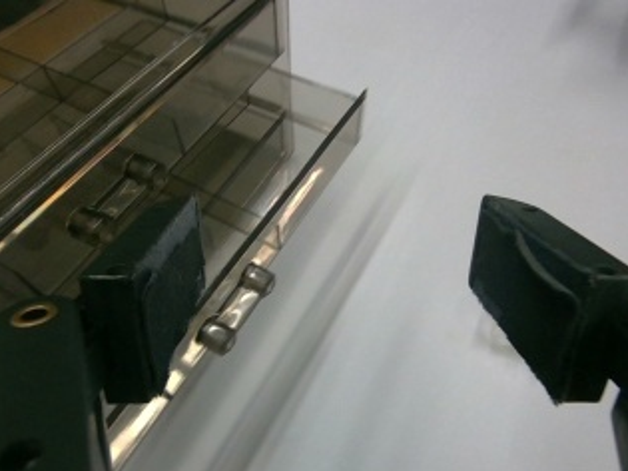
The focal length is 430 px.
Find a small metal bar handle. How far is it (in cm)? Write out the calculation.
Location: (220, 330)
Opposite edges: (209, 348), (265, 268)
Span in the image = √((265 − 209)² + (348 − 268)²) = 98 px
Real span ≈ 3.4 cm
Depth = focal length × real span / span in the image = 430 × 3.4 / 98 = 14.9 cm
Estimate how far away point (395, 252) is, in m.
0.228
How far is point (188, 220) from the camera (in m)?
0.100
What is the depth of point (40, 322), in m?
0.069
